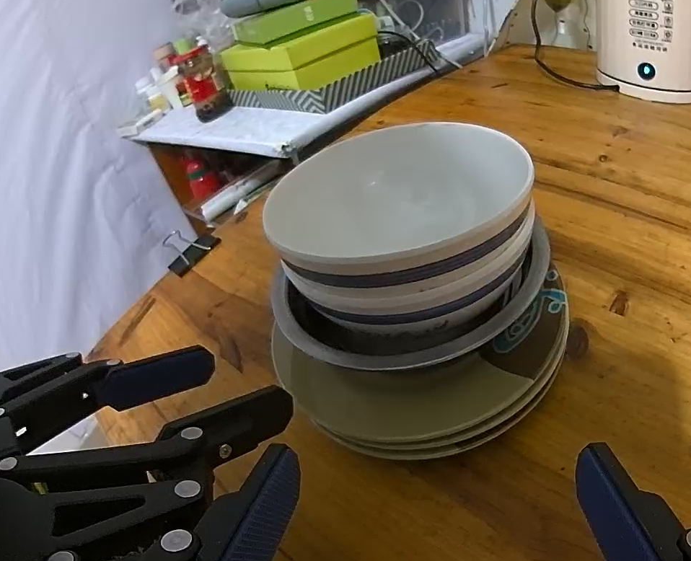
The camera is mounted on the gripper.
what is distance between the spot at (358,477) and the spot at (518,534)
(in cm) Answer: 7.8cm
Checking: how far is the spot at (518,534) from my camera right now? (in cm) Answer: 14.9cm
What is the distance between the camera and the spot at (181,43)? (in cm) Answer: 85.5cm
What distance is the spot at (242,201) from the camera at? (in cm) Answer: 90.4cm
Determine whether the spot at (358,477) or the spot at (524,506) is closer to the camera. Answer: The spot at (524,506)
Let me know whether the spot at (195,482) is farther from the camera than 4.2cm. Answer: Yes
Camera distance of the spot at (173,88)? (in cm) Answer: 93.2cm
